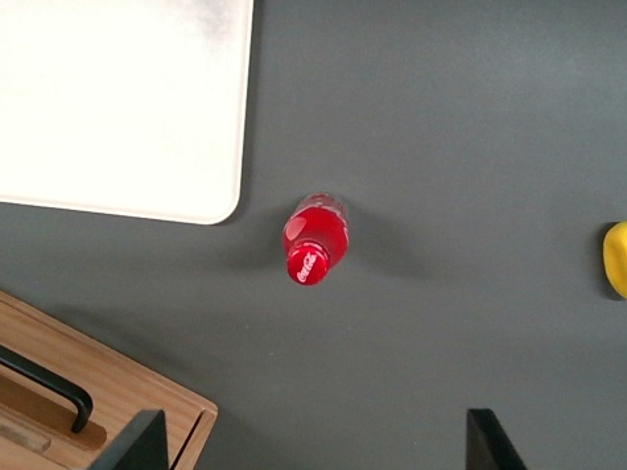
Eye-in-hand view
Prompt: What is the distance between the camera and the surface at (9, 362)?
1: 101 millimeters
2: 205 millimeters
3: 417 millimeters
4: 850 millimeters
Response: 3: 417 millimeters

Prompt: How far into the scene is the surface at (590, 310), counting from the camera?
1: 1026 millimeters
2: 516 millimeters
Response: 2: 516 millimeters

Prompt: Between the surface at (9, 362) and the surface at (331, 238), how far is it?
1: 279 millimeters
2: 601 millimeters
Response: 1: 279 millimeters

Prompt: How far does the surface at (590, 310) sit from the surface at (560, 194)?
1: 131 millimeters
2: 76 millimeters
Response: 1: 131 millimeters

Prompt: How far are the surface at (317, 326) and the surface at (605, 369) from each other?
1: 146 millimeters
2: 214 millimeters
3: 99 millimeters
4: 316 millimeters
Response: 4: 316 millimeters

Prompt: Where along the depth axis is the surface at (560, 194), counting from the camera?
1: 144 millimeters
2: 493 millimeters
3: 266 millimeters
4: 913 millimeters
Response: 2: 493 millimeters

